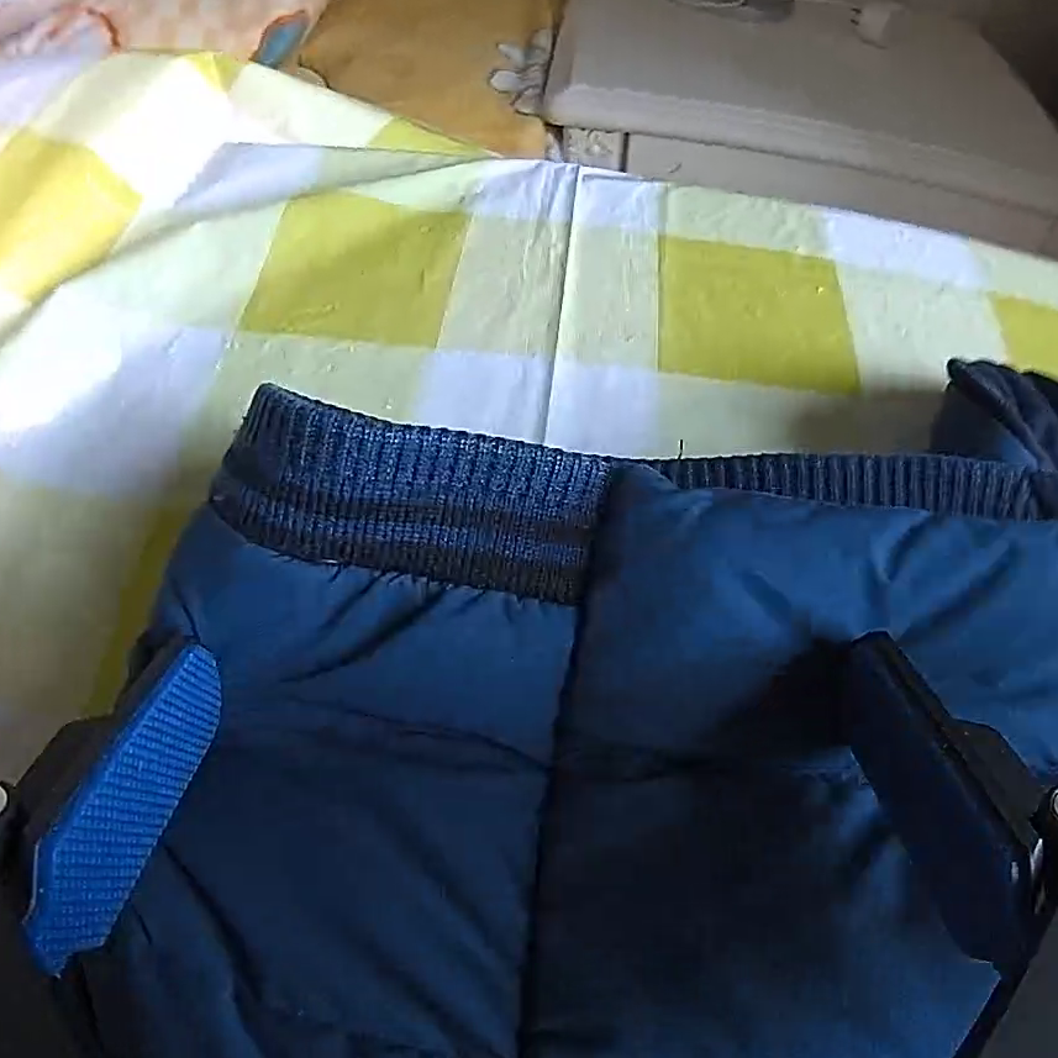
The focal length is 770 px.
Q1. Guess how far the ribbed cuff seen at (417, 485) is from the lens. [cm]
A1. 12.3 cm

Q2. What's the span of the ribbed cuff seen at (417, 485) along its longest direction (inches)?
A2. 2.6 in

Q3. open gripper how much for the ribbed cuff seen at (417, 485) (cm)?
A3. 2.4 cm

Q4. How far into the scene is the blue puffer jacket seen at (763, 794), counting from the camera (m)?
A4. 0.106 m

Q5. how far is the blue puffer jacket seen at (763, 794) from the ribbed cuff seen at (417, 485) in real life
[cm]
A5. 7.5 cm

